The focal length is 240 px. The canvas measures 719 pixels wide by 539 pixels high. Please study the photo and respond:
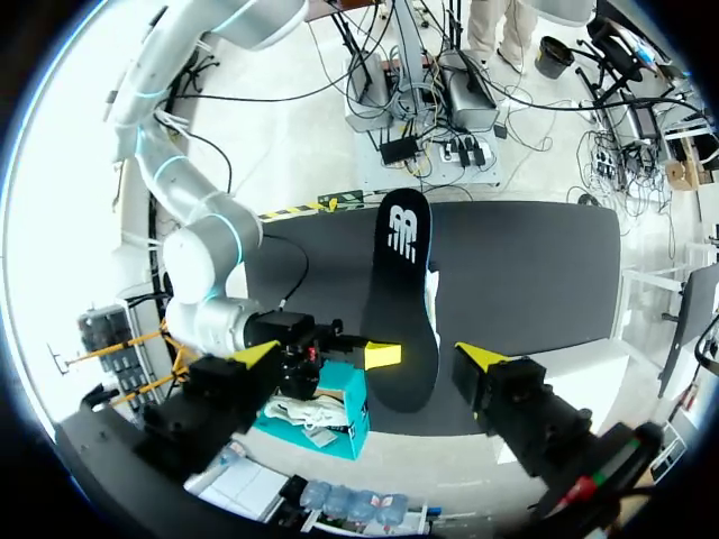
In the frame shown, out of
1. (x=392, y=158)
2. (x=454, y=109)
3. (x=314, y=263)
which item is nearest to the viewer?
(x=314, y=263)

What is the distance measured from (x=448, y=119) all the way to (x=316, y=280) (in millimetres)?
1044

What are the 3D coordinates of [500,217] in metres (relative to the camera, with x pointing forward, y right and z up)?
(0.498, 0.329, 0.115)

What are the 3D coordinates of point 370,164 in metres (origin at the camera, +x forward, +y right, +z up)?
(1.232, 0.032, 0.555)

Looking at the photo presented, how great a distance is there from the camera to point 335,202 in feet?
4.586

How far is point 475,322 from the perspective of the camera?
1.765 ft

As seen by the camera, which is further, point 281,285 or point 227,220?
point 281,285

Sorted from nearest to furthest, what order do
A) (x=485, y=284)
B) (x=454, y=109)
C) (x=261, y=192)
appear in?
(x=485, y=284), (x=454, y=109), (x=261, y=192)

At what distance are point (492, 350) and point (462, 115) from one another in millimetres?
1019

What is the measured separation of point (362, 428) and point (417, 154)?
1236 millimetres

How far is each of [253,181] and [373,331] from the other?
1734 millimetres

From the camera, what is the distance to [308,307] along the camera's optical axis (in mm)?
663

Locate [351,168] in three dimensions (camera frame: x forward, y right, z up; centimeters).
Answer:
(136.4, -8.1, 58.4)

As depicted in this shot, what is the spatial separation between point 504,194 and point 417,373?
125.5 cm

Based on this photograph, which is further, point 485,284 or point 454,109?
point 454,109

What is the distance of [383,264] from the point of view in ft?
0.805

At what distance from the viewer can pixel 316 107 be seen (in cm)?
137.8

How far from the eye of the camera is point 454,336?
1.824ft

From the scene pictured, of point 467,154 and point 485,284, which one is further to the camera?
point 467,154

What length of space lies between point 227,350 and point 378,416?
57.7 cm

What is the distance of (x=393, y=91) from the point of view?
922 millimetres

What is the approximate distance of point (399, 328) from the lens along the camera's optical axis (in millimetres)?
243

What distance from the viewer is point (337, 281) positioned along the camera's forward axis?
0.629 metres
